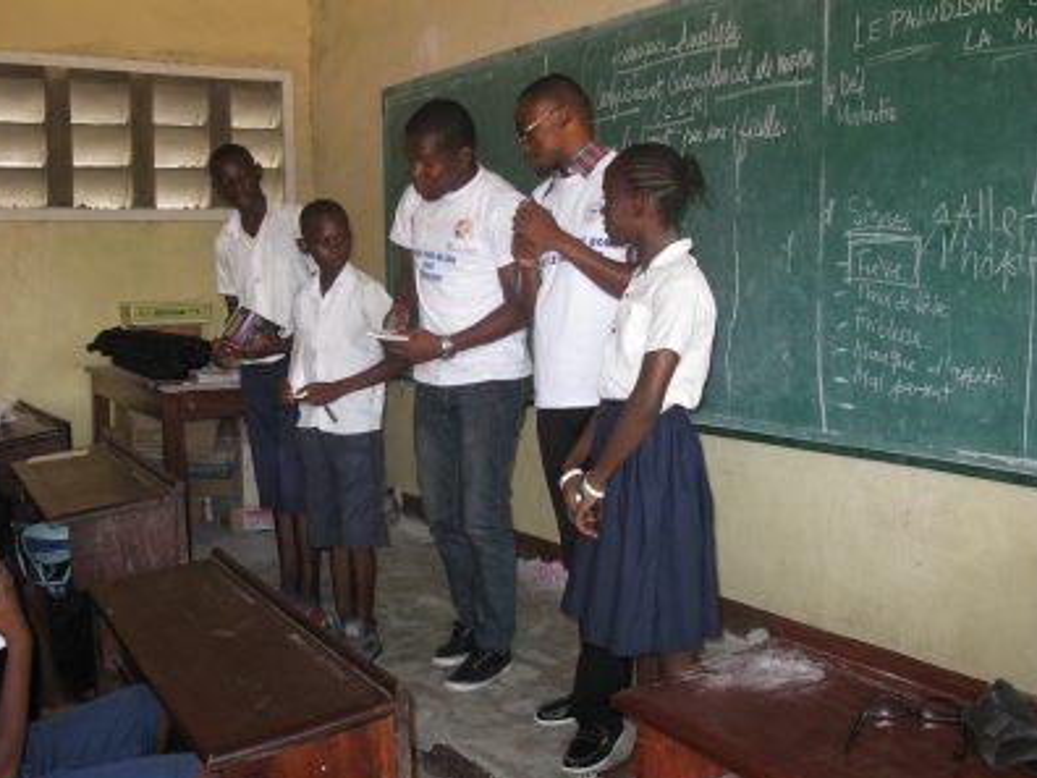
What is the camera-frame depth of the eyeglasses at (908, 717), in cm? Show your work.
Edges: (849, 726), (969, 736)
Physical size across the line of sight: about 15.7 cm
Size in pixels = sqrt((969 - 849)^2 + (736 - 726)^2) = 120 px
Focal length: about 1100 px
Distance = focal length * physical size / size in pixels = 1100 * 15.7 / 120 = 143.9 cm
